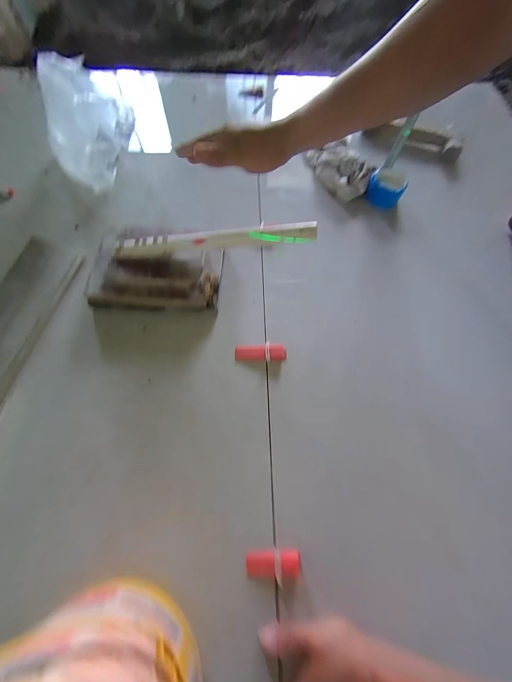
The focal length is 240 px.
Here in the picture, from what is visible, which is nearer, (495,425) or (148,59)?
(495,425)

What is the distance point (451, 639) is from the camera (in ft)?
0.924

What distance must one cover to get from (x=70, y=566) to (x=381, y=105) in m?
0.651

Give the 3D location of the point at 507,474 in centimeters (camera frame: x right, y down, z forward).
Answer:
(43.3, 23.0, 41.2)

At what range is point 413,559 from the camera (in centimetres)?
35.5

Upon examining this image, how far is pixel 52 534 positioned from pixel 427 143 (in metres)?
1.071

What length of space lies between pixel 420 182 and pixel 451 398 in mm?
508

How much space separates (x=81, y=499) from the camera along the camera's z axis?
0.316 m

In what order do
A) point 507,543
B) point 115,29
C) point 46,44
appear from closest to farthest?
point 507,543, point 115,29, point 46,44

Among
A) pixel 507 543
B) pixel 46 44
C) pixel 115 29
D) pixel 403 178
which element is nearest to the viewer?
pixel 507 543

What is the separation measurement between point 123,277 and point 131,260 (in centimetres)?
3.1

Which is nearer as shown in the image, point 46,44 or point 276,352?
point 276,352

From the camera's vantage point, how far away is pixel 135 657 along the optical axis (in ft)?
0.671

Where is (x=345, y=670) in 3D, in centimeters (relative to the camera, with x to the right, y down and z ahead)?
(9.0, 33.1, 24.0)

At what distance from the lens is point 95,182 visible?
1.769 feet

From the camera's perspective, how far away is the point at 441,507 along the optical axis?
40.9cm

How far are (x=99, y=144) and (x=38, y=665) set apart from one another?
727mm

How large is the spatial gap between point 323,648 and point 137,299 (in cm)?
50.5

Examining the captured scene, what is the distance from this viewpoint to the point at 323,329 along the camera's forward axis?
600mm

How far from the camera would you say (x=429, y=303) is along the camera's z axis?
534 millimetres

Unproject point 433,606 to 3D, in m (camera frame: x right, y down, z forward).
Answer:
(0.229, 0.343, 0.309)

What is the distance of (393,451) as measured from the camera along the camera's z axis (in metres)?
0.496

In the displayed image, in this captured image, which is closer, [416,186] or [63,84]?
[63,84]
